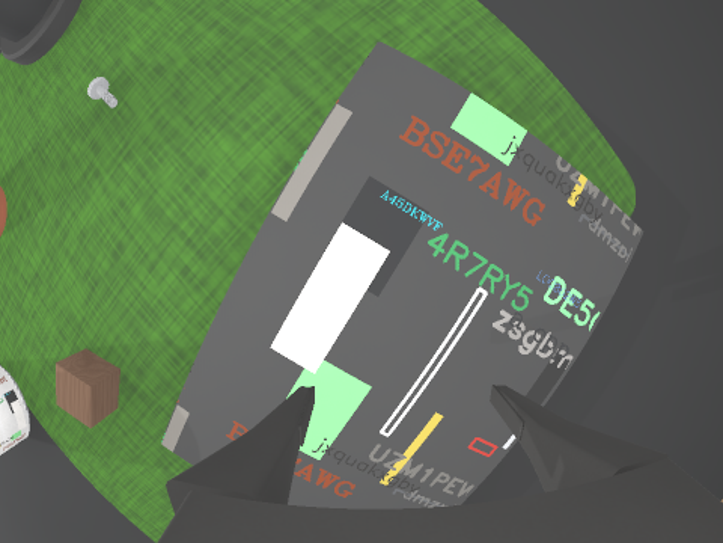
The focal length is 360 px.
the bolt at column 100, row 91 along-axis distance ahead of gripper ... 47 mm
fingertip-to-cube at column 88, row 386 distance ... 173 mm
forward reach from the gripper tips to the spot at pixel column 210, row 128 ... 56 mm
tool tip to the book at column 407, row 294 ... 43 mm
